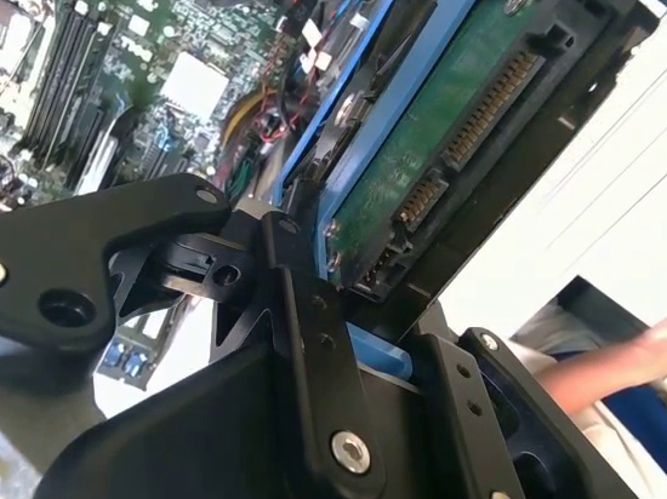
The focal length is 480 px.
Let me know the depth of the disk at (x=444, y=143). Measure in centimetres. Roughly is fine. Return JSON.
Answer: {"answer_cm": 10}
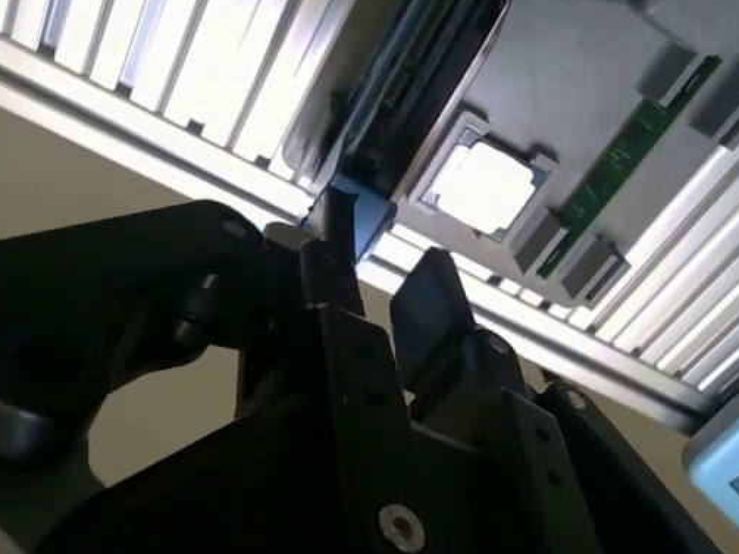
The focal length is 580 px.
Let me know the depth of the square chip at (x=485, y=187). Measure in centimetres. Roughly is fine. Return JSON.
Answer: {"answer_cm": 32}
